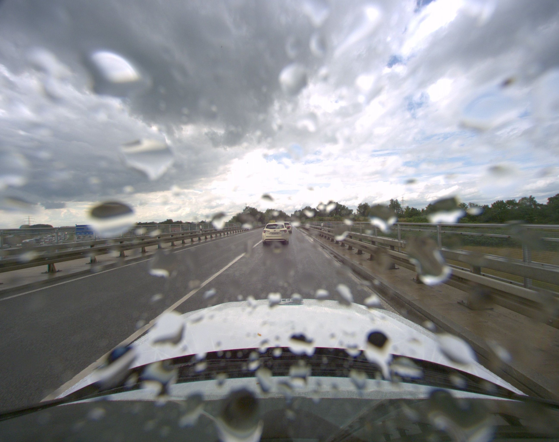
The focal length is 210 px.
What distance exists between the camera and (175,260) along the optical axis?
837 cm

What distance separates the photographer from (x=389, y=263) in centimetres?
606

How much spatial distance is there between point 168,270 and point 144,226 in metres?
10.5

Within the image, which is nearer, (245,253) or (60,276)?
(60,276)

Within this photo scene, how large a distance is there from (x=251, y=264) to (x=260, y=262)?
371mm

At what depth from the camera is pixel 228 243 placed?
1440cm

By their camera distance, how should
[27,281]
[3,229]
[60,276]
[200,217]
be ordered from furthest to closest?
[200,217] → [3,229] → [60,276] → [27,281]

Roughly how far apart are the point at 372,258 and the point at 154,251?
10264 millimetres

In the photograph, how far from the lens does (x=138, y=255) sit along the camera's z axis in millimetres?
9490

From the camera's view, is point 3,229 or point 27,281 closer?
point 27,281

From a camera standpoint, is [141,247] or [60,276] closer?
[60,276]

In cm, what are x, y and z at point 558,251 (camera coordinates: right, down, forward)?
(8700, 995, 6625)

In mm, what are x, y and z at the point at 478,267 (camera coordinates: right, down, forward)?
(3121, 749, 3348)

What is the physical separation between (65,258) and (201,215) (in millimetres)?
10319

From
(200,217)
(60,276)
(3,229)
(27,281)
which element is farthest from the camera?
(200,217)

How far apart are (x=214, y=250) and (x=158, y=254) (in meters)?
2.59

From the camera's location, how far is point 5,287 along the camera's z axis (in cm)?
488

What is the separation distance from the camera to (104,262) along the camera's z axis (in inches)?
312

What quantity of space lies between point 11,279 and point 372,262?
10243 millimetres

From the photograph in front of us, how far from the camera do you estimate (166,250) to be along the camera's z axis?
36.5 ft

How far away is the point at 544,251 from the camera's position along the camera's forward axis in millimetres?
67002

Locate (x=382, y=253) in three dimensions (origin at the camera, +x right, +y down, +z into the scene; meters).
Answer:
(2.84, 0.96, 6.01)

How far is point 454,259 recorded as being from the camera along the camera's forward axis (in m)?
3.66
